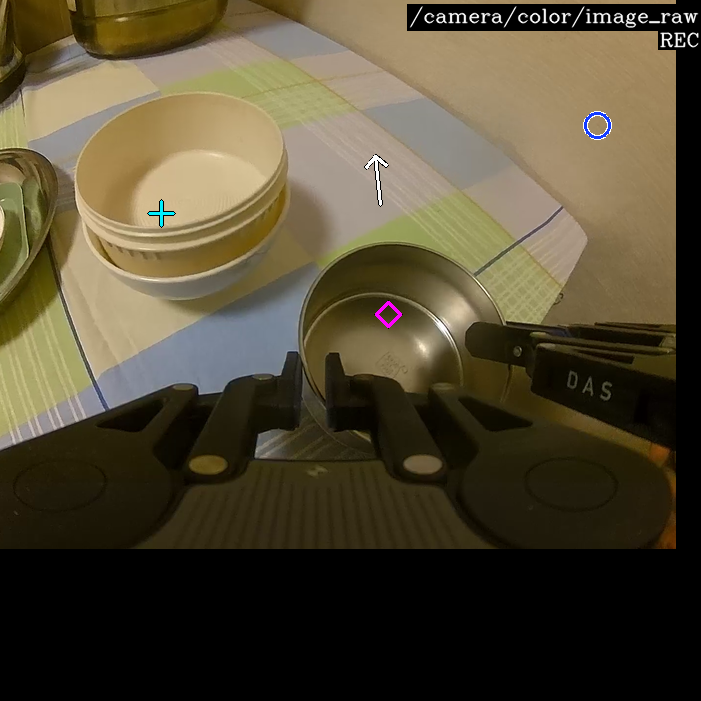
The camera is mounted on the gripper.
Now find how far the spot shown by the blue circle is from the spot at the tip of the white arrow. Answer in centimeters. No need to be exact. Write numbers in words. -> twenty-five centimetres
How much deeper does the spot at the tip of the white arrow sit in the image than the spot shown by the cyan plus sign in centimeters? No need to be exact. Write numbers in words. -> thirteen centimetres
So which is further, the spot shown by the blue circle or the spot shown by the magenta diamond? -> the spot shown by the blue circle
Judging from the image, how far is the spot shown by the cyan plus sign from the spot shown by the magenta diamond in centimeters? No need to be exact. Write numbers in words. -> sixteen centimetres
